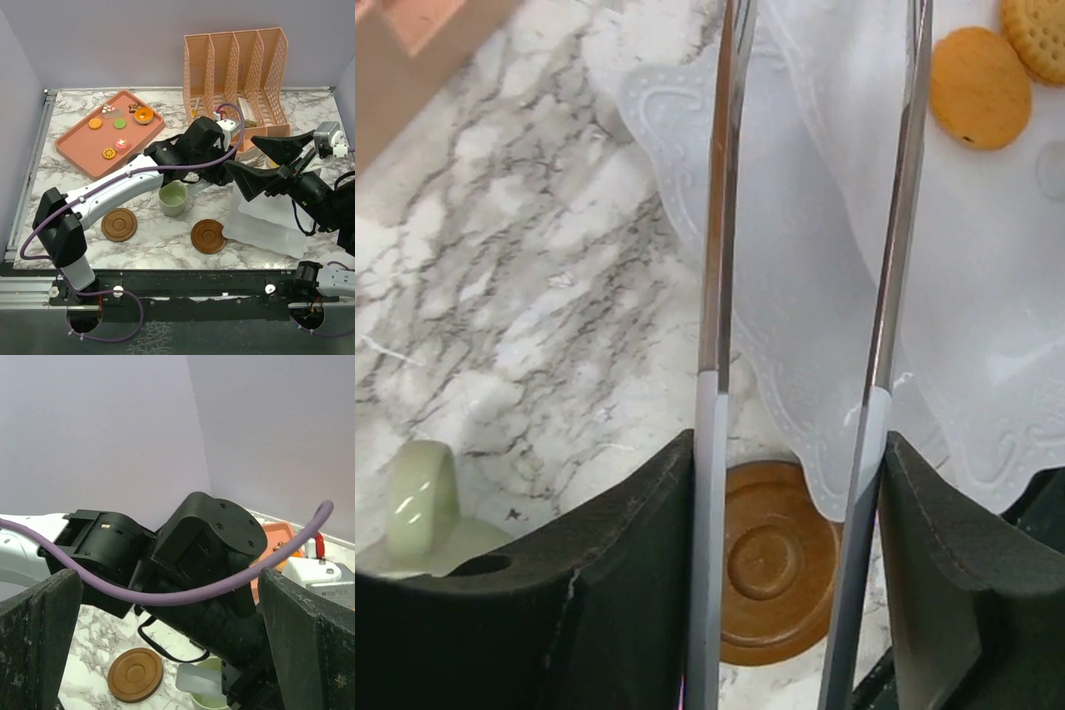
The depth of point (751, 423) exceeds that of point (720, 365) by 21 cm.
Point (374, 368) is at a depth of 31 cm.
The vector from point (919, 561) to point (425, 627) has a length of 6 cm.
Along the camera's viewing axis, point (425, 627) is 5 cm out.
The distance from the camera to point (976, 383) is 21 cm.
